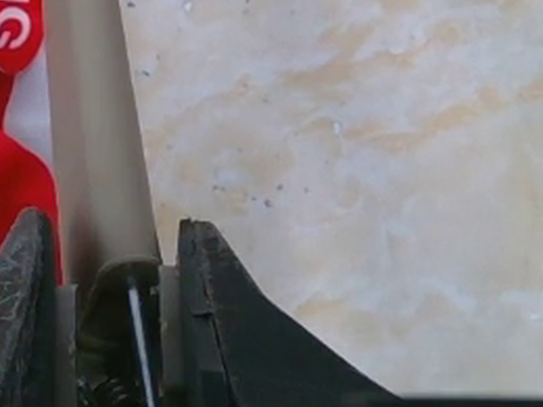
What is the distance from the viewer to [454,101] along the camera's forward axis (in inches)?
13.77

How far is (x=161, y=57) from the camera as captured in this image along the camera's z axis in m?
0.37

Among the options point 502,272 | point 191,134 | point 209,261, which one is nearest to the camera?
point 209,261

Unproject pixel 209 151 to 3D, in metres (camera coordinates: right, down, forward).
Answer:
(-0.025, -0.021, 0.359)

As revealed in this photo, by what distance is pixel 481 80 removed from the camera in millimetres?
350

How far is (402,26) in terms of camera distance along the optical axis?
0.36m

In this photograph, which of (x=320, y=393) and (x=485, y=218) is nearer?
(x=320, y=393)

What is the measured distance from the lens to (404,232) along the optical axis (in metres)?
0.34

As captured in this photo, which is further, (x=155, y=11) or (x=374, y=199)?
(x=155, y=11)

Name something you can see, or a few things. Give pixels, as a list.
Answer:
- grey clip hanger (80, 24)

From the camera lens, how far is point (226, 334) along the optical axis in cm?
9.6

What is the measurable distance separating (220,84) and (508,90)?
111mm

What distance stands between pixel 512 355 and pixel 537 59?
11.0 centimetres

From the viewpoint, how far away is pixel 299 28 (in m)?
0.37

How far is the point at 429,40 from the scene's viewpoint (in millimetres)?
358

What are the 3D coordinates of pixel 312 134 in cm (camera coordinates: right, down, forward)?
(1.5, -2.7, 35.5)

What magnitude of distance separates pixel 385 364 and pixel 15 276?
23.3cm

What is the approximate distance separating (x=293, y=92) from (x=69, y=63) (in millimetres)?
211
